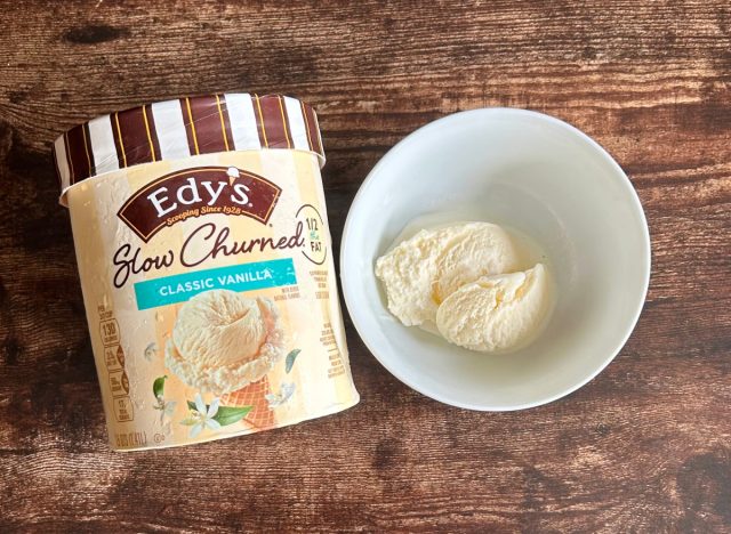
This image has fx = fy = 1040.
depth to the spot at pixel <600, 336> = 0.533 metres
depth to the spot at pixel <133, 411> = 0.494 metres
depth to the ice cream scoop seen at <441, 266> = 0.555 metres
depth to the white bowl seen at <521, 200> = 0.585 metres
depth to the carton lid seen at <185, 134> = 0.484 metres
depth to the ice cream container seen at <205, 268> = 0.483 metres
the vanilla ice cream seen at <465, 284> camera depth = 0.549 metres
